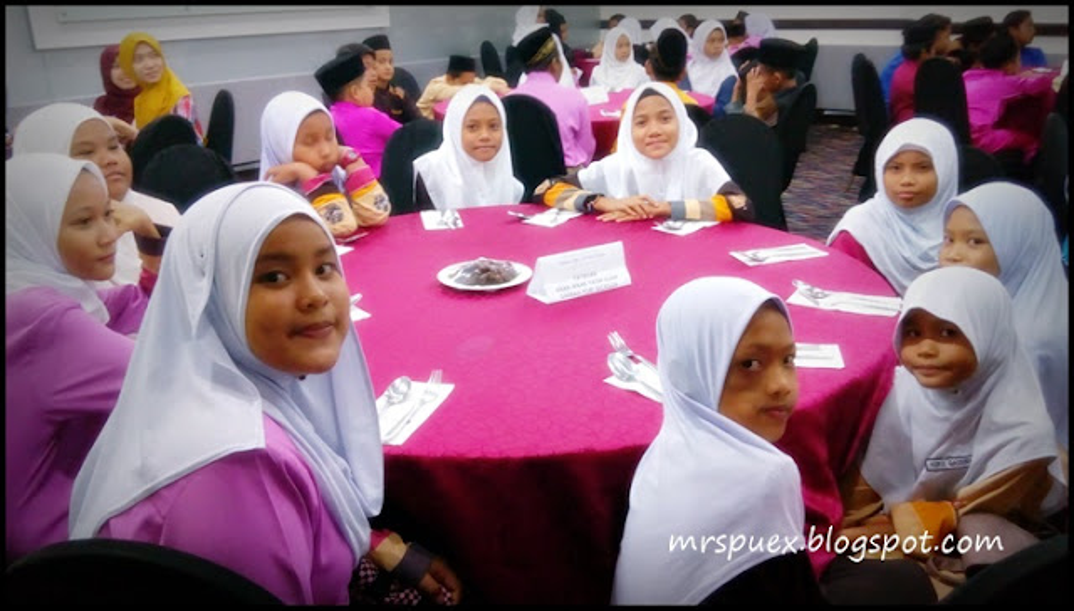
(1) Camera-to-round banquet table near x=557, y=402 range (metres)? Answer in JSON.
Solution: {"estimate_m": 2.07}
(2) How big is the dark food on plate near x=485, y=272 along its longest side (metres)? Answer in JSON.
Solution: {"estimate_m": 0.17}
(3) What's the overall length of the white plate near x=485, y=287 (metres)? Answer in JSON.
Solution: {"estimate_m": 0.25}
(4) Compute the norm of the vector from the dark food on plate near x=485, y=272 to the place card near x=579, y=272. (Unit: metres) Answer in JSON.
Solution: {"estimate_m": 0.27}
